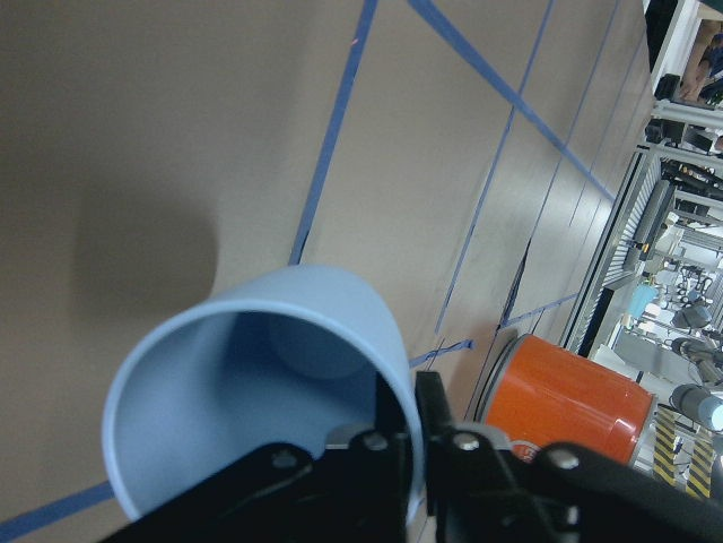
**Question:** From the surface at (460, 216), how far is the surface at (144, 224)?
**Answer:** Straight-line distance, the surface at (460, 216) to the surface at (144, 224): 0.297m.

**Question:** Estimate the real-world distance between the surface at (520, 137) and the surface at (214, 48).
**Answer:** The real-world distance between the surface at (520, 137) and the surface at (214, 48) is approximately 0.367m.

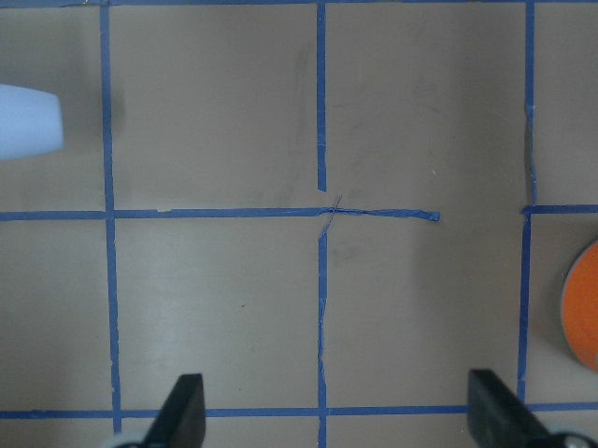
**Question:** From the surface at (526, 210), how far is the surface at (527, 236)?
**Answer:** Straight-line distance, the surface at (526, 210) to the surface at (527, 236): 0.031m.

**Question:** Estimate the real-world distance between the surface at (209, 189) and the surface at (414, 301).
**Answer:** The real-world distance between the surface at (209, 189) and the surface at (414, 301) is approximately 0.271m.

